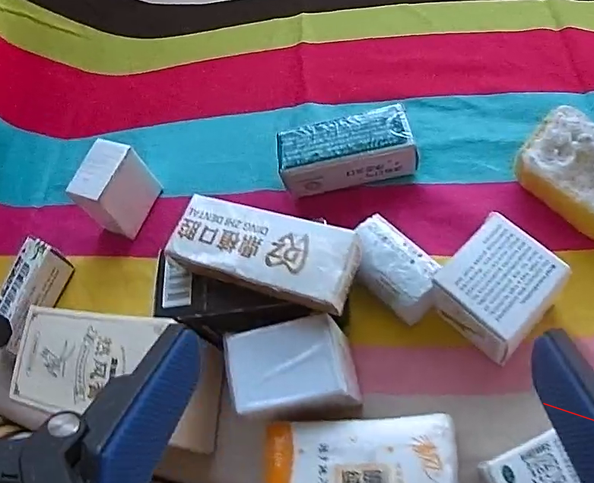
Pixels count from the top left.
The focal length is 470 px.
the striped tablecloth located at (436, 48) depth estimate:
29 cm
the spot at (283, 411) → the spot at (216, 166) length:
17 cm
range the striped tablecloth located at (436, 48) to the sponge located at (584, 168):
15 cm
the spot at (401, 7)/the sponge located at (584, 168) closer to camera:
the sponge located at (584, 168)
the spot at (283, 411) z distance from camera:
17 cm
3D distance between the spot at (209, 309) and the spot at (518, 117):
20 cm
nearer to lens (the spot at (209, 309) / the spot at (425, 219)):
the spot at (209, 309)
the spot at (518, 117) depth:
24 cm
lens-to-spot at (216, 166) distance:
29 cm
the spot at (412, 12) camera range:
31 cm
